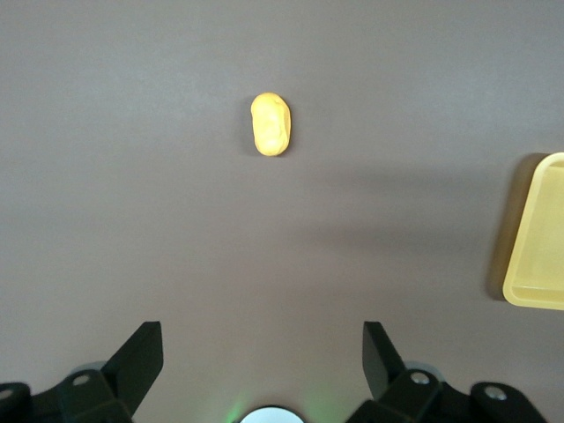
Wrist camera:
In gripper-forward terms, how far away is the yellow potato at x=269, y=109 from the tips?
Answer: Close to 34.0 centimeters.
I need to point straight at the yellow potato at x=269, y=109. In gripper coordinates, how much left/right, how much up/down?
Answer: It's 1.2 centimeters left and 18.4 centimeters up in the gripper's frame.
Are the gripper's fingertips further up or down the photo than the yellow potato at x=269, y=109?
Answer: The gripper's fingertips are further down in the photo.
